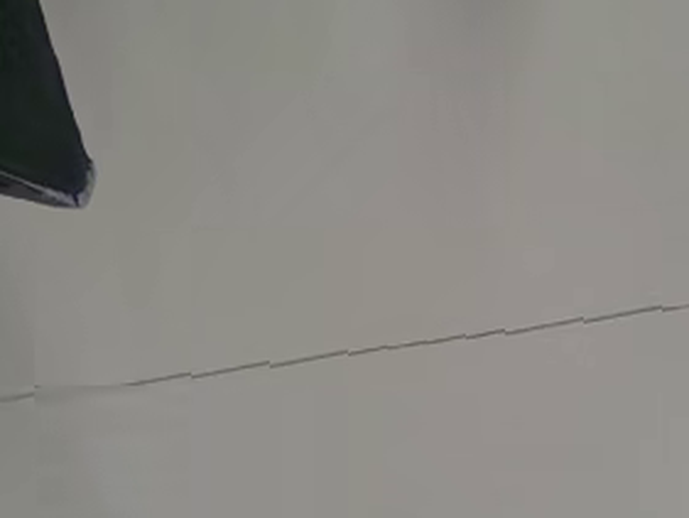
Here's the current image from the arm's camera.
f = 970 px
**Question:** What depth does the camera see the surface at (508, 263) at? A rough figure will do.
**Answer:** Around 24 centimetres.

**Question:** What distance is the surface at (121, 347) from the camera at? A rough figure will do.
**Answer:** About 25 centimetres.

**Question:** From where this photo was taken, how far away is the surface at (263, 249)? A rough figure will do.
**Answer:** Depth: 23 centimetres.

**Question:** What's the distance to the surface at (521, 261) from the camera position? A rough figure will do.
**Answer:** Its depth is about 24 centimetres.

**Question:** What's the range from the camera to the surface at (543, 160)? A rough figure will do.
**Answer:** 22 centimetres, roughly.

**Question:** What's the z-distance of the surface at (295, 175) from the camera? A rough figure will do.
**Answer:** 22 centimetres or so.

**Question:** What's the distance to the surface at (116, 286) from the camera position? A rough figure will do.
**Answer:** About 23 centimetres.

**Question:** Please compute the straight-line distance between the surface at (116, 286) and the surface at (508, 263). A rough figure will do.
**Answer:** approx 9 centimetres

